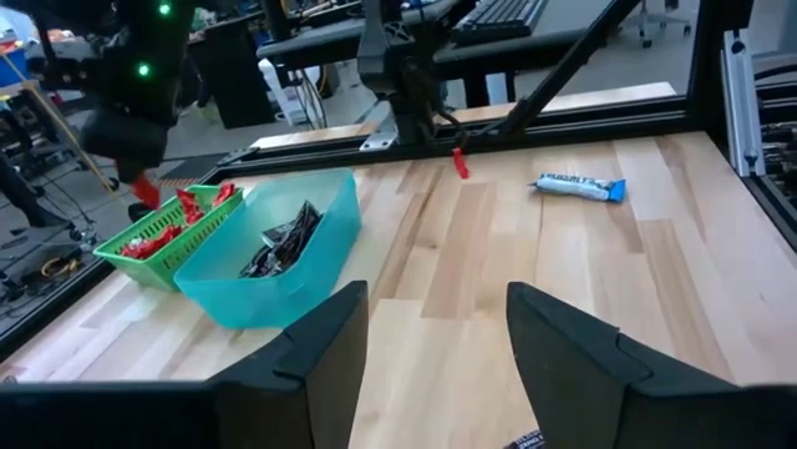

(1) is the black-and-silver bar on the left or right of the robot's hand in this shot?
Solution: right
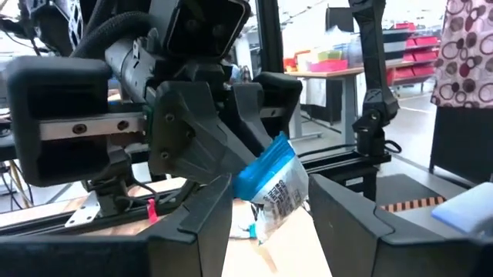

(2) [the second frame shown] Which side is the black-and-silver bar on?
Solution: left
